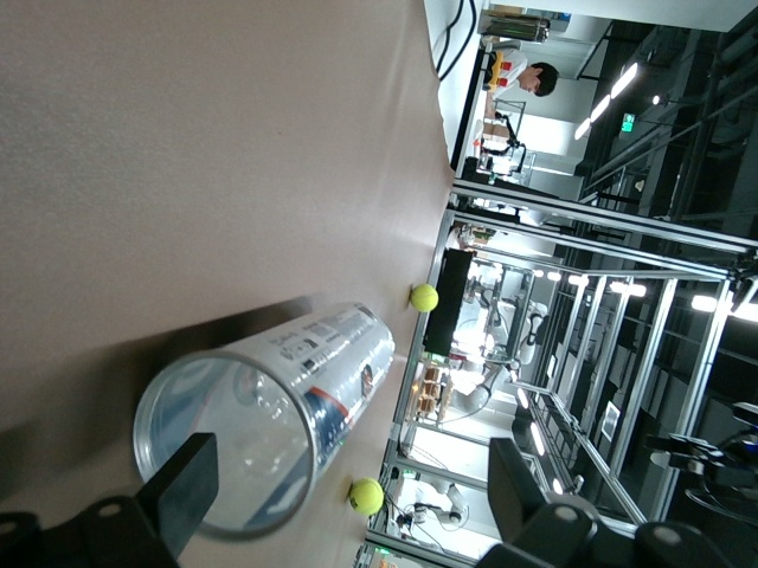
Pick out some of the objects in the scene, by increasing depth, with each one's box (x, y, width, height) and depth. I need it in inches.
clear plastic container: [134, 304, 260, 231]; 9.1 in
yellow tennis ball: [348, 478, 36, 38]; 34.5 in
yellow tennis ball: [411, 284, 27, 28]; 42.3 in

